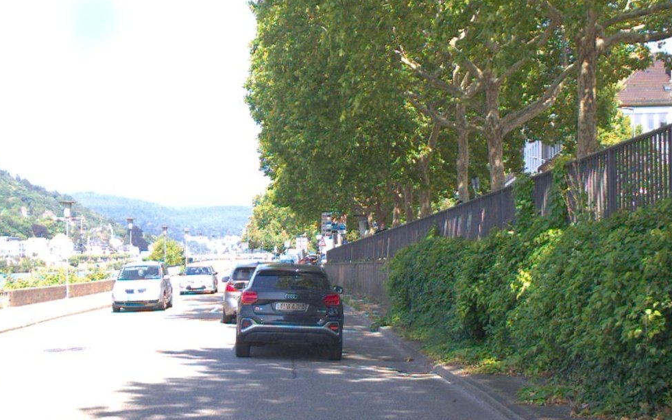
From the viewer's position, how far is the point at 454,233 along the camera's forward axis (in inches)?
931

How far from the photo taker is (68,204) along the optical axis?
162 feet

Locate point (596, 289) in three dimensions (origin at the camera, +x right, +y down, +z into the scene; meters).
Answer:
(2.53, 0.74, 10.83)

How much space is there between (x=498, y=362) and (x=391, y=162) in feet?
120

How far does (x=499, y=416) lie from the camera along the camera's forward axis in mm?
11313

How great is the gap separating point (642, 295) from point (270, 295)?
30.0ft

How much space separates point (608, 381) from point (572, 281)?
51.5 inches

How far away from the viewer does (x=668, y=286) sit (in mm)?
8795

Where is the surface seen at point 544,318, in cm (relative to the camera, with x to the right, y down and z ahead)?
(244, 122, 1304)

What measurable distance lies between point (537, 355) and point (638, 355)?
3.92 meters

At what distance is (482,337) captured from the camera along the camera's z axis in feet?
57.5

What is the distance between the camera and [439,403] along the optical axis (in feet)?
40.9

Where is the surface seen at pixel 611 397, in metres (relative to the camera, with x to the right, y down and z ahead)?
(2.52, 1.64, 10.18)

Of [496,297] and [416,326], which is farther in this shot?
[416,326]

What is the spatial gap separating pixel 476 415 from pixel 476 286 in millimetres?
4848

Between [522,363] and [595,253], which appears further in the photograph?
[522,363]

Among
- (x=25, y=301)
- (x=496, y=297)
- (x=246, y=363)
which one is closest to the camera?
(x=496, y=297)

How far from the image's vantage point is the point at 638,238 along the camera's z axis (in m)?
10.0

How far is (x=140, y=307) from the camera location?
123 feet

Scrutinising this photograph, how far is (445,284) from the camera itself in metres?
20.1

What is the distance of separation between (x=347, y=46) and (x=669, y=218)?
1888cm

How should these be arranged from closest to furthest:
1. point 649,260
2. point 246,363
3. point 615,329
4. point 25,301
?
1. point 649,260
2. point 615,329
3. point 246,363
4. point 25,301

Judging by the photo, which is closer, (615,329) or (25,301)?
(615,329)
